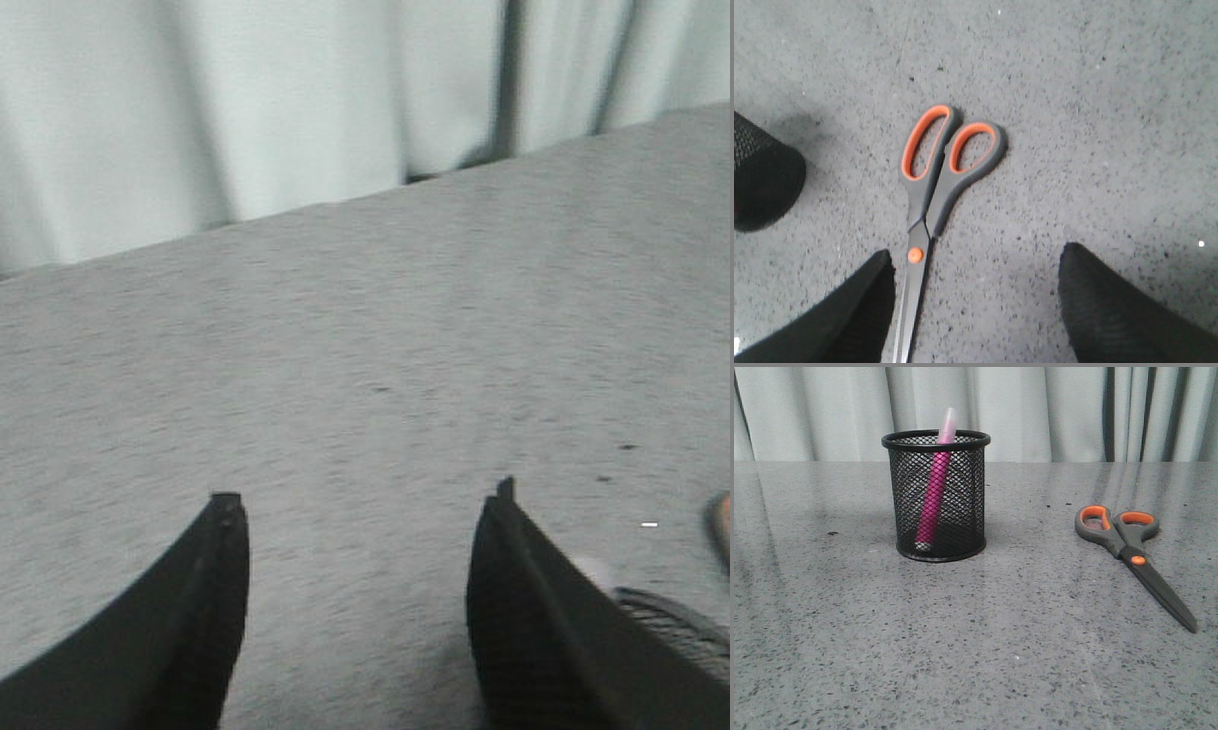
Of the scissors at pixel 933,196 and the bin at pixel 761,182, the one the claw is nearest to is the scissors.
